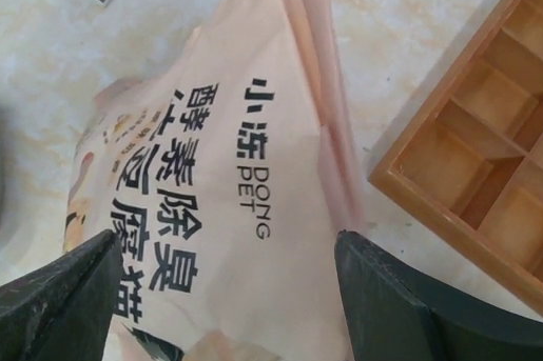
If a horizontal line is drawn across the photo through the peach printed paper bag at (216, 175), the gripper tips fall below it.
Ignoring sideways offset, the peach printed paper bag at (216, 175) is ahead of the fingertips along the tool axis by 0.033 metres.
